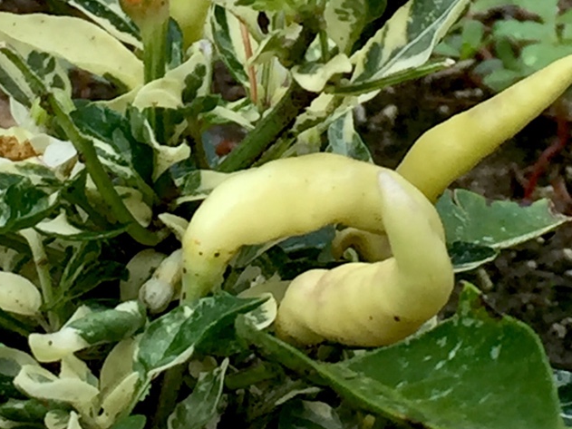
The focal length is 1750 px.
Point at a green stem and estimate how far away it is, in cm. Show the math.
Location: (101, 174)
Opposite edges: (45, 93), (148, 245)
Size in the image = √((148 − 45)² + (245 − 93)²) = 184 px
True size ≈ 3.2 cm
Depth = focal length × true size ÷ size in the image = 1750 × 3.2 ÷ 184 = 30.4 cm
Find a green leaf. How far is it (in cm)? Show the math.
Location: (447, 379)
Opposite edges: (238, 329), (556, 391)
Size in the image = √((556 − 238)² + (391 − 329)²) = 324 px
True size ≈ 5.0 cm
Depth = focal length × true size ÷ size in the image = 1750 × 5.0 ÷ 324 = 27.0 cm
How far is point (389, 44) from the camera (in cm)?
30.7
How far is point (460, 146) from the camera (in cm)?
31.6
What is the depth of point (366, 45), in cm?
31.1
